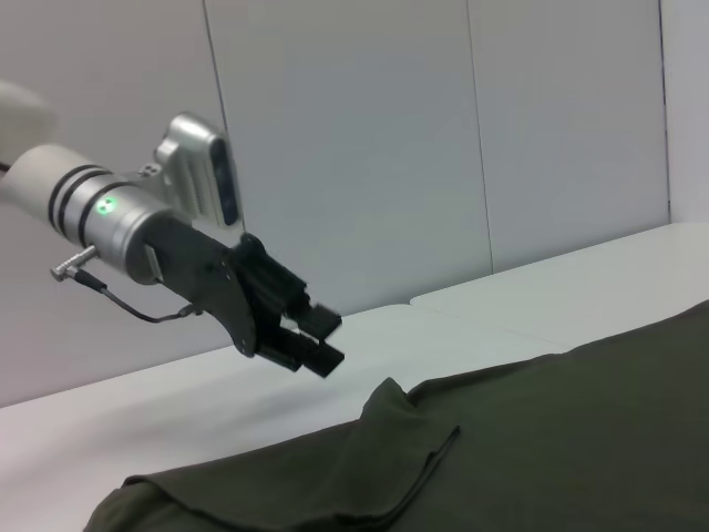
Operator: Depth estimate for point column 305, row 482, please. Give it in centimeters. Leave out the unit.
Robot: 45.9
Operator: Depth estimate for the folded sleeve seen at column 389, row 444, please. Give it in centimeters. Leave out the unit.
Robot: 48.9
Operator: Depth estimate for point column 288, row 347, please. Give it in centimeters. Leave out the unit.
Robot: 53.6
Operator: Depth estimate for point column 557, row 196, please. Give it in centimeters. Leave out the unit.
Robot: 109.9
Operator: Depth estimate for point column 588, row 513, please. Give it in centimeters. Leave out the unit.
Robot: 38.5
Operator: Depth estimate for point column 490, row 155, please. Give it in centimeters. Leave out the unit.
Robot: 102.5
